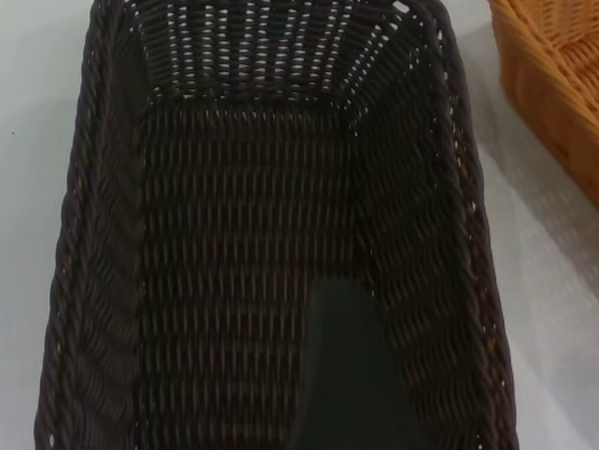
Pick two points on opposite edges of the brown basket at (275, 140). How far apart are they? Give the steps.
True span: about 21.0 cm
Opposite edges: (63, 214), (483, 214)
Span in the image = 483 - 63 = 420 px
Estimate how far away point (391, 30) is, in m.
0.494
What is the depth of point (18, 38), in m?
0.589
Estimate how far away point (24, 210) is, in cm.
52.3
